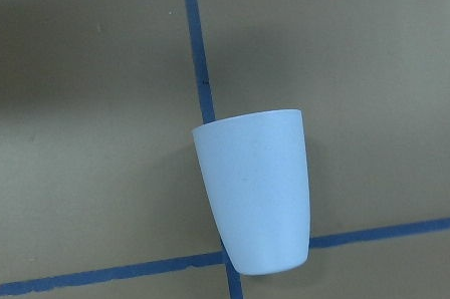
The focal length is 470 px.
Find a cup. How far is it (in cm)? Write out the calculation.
Pixel: (251, 156)
Endpoints: (245, 114), (276, 271)
Size in pixels = √((276 - 245)² + (271 - 114)²) = 160 px
Actual size ≈ 10.5 cm
Depth = focal length × actual size / size in pixels = 470 × 10.5 / 160 = 30.8 cm
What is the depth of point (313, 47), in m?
0.38
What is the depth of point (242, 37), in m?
0.37
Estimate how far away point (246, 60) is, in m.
0.37
